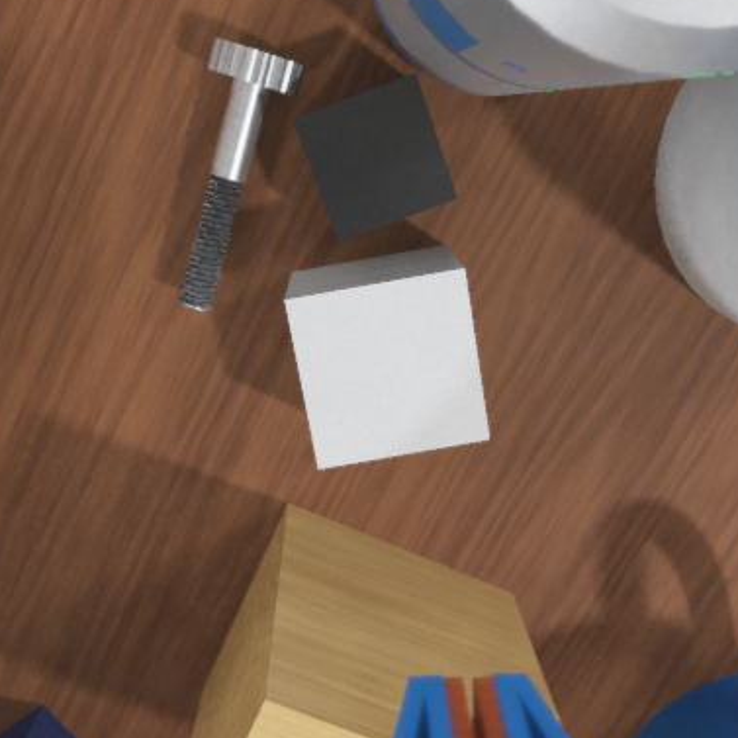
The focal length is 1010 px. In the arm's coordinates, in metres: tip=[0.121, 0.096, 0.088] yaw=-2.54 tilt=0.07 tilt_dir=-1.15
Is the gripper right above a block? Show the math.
Block: pixel (386, 357)
Spot straight below the gripper: (395, 386)
Offset right in the image ≈ -0.002 m
Offset up in the image ≈ 0.006 m
Image right, in the arm's axes = (cos(yaw), sin(yaw)) = (cos(-2.54), sin(-2.54)) = (-0.824, -0.566)
Image up, in the arm's axes = (-sin(yaw), cos(yaw)) = (0.566, -0.824)
Move = offset right × image right + offset up × image up = -0.002 × (-0.824, -0.566) + 0.006 × (0.566, -0.824) = (0.005, -0.004) m
New position = tip + move = (0.121, 0.096) + (0.005, -0.004) = (0.126, 0.092) m
Distance to move = √(0.005² + (-0.004)²) = 0.006 m
Lined up (within 0.02 m)? 0.006 < 0.02, so yes
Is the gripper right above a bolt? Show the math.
Bolt: pixel (231, 159)
Spot straight below the gripper: (395, 386)
Offset right in the image ≈ -0.033 m
Offset up in the image ≈ 0.043 m
Image right, in the arm's axes = (cos(yaw), sin(yaw)) = (cos(-2.54), sin(-2.54)) = (-0.824, -0.566)
Image up, in the arm's axes = (-sin(yaw), cos(yaw)) = (0.566, -0.824)
Move = offset right × image right + offset up × image up = -0.033 × (-0.824, -0.566) + 0.043 × (0.566, -0.824) = (0.052, -0.017) m
New position = tip + move = (0.121, 0.096) + (0.052, -0.017) = (0.173, 0.079) m
Distance to move = √(0.052² + (-0.017)²) = 0.055 m
Lined up (within 0.02 m)? 0.055 ≥ 0.02, so no
